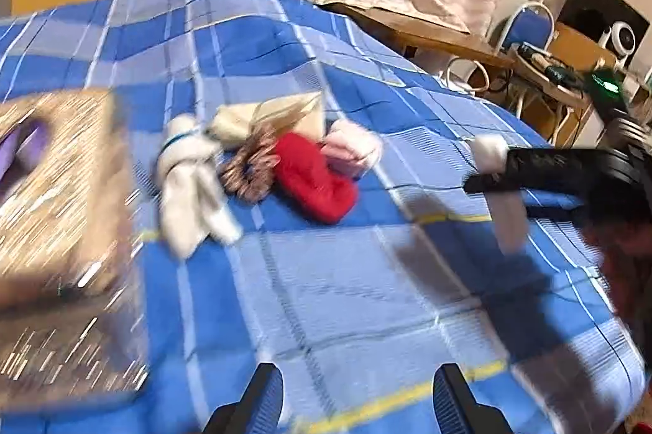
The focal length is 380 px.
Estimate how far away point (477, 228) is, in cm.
36.1
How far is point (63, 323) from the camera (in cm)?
10.8
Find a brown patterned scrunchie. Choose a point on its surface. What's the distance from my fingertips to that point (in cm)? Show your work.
Where the fingertips would meet: pixel (355, 370), depth ≈ 13.1 cm
Brown patterned scrunchie: pixel (246, 176), depth ≈ 29.2 cm
Forward = object depth - fingertip depth = 29.2 - 13.1 = 16.1 cm
Right of the fingertips ≈ -8.8 cm
Down from the fingertips ≈ -11.0 cm
Straight-line distance = √(forward² + right² + down²) = √(16.1² + (-8.8)² + (-11.0)²) = 21.4 cm
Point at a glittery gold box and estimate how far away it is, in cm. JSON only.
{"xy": [39, 171], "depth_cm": 11.9}
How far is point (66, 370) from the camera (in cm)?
12.4
